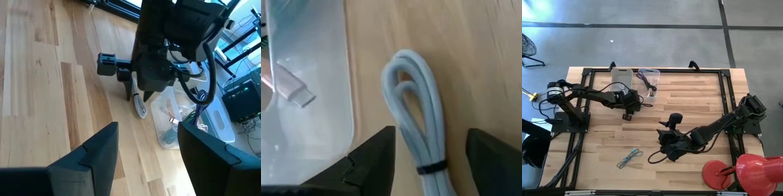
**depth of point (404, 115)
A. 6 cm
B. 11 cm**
B. 11 cm

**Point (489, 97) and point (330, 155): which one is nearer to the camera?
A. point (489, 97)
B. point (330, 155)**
A. point (489, 97)

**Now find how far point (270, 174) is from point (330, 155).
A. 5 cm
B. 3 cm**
A. 5 cm

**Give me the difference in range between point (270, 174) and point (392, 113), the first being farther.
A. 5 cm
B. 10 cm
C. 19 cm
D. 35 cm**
A. 5 cm

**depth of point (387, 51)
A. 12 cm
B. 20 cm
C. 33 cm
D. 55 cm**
A. 12 cm

